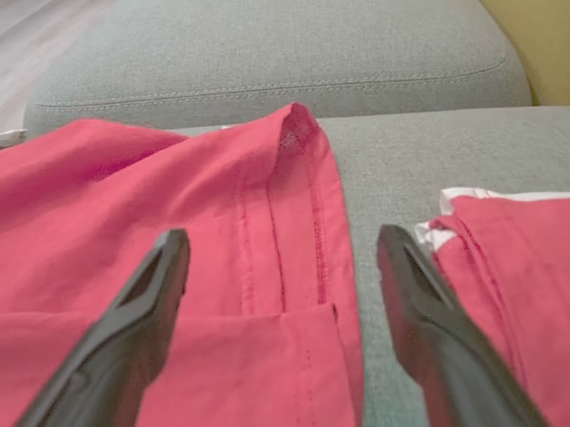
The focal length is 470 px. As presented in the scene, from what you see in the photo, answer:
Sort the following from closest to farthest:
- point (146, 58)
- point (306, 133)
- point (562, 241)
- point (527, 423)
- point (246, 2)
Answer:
point (527, 423), point (562, 241), point (306, 133), point (146, 58), point (246, 2)

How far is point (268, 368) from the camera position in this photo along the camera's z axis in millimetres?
156

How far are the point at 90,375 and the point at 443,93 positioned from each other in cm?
42.7

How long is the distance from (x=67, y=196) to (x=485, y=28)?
0.443 meters

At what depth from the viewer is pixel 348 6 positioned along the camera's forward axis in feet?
1.701

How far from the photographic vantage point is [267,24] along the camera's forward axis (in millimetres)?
504

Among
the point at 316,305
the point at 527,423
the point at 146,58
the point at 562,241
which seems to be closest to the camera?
the point at 527,423

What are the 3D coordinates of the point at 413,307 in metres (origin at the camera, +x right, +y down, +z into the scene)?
(0.023, 0.017, 0.083)

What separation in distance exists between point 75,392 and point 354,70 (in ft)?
1.378

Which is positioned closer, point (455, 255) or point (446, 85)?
point (455, 255)

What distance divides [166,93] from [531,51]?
378mm

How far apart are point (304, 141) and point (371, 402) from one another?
15.5cm

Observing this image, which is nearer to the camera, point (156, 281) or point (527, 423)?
point (527, 423)

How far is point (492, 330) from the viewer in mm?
128

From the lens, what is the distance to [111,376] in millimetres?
71

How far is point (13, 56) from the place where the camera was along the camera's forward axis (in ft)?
5.314

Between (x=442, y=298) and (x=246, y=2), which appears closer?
(x=442, y=298)

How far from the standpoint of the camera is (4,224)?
224 mm

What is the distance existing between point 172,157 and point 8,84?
1.483m

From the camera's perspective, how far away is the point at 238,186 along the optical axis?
23.5cm

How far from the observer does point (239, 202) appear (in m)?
0.230

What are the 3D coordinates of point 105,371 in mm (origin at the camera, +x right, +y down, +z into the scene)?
(-27, 24, 71)

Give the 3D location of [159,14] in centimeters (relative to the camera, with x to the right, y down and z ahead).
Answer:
(-15.6, -24.7, 56.8)
